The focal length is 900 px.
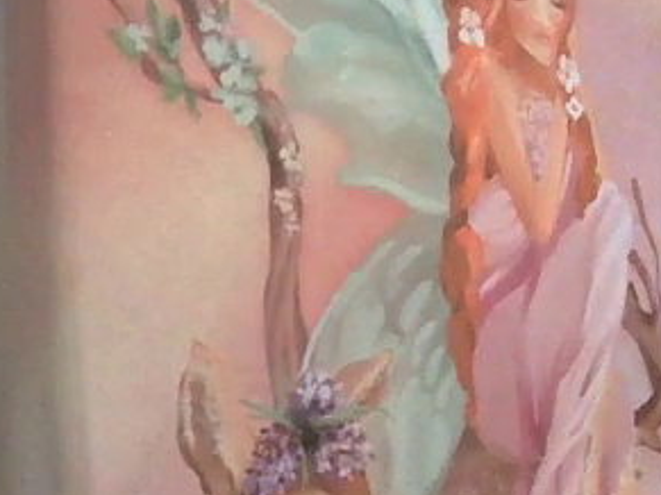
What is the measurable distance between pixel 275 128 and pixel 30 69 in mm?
29

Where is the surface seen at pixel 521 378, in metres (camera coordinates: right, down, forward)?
(0.027, 0.019, 0.127)

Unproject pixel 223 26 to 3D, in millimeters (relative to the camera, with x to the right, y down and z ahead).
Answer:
(-12, -26, 106)

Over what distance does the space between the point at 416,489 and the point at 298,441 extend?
0.02 meters

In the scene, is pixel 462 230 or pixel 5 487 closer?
pixel 5 487

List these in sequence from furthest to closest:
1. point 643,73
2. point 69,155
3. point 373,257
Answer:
point 643,73 > point 373,257 > point 69,155

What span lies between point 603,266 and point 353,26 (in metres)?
0.06

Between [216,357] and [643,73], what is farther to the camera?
[643,73]

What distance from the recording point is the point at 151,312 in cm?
9.6

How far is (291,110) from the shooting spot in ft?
0.36

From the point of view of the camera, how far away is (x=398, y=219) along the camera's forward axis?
117 mm

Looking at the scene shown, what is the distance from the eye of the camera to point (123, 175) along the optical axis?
97 mm

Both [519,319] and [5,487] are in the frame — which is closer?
[5,487]

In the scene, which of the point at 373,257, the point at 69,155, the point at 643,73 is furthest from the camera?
the point at 643,73

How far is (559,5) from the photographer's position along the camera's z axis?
14.5 cm

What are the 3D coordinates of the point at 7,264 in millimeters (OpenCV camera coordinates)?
(-36, 2, 97)

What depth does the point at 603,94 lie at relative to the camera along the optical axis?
0.15 metres

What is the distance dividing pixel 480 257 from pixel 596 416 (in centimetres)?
3.4

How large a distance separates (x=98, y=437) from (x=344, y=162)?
4.6 cm

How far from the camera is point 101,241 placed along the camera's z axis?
0.309ft

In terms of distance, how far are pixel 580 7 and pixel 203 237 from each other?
0.08m

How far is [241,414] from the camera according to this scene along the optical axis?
10.1cm

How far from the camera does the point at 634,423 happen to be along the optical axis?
143 mm
